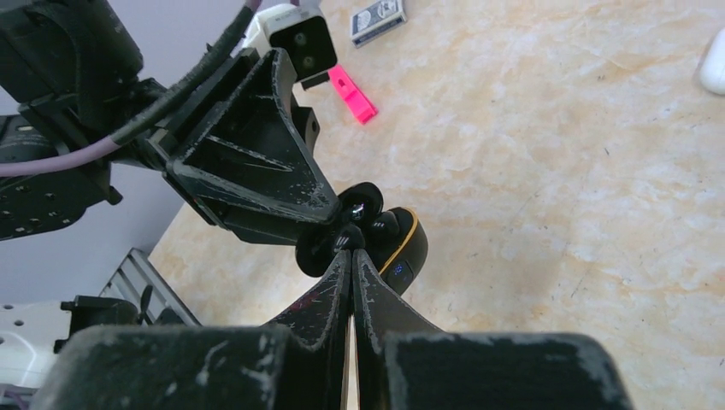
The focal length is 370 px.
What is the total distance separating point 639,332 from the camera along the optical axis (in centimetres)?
25.2

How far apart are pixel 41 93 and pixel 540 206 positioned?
0.363m

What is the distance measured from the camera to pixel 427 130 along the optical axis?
43.5cm

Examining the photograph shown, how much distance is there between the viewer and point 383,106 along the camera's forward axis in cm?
49.5

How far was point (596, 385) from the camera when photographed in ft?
0.105

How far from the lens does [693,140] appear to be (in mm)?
286

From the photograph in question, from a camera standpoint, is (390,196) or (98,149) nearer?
(98,149)

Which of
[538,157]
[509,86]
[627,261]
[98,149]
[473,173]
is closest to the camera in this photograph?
[98,149]

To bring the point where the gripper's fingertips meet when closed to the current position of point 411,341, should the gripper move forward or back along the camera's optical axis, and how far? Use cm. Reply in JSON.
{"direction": "back", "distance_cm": 11.5}

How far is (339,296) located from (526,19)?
0.461 m

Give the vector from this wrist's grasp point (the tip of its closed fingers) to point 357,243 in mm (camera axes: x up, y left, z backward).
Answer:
(5, -2, -15)

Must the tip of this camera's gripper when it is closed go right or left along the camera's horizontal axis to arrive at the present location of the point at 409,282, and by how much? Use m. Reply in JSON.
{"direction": "right", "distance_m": 0.026}

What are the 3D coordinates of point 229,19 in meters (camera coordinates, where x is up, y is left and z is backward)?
(0.342, 0.242, -0.666)

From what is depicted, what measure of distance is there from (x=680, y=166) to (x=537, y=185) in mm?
103

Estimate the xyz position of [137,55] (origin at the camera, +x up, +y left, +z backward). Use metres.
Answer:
(0.094, 0.139, -0.225)

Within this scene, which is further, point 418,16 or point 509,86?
point 418,16

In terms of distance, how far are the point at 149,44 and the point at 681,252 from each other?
2.379 feet

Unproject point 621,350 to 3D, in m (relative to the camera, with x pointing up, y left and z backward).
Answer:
(-0.099, -0.179, -0.253)

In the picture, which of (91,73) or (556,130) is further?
(556,130)

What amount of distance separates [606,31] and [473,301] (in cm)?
30.4

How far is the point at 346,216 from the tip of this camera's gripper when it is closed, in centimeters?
3.0

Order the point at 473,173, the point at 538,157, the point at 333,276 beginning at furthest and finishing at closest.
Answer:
the point at 473,173 > the point at 538,157 > the point at 333,276

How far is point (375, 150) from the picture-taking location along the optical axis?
46.5cm

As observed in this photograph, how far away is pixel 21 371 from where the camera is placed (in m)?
0.316

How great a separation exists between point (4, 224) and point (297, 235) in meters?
0.196

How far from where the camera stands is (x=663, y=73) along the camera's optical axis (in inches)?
12.64

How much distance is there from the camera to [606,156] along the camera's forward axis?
316 millimetres
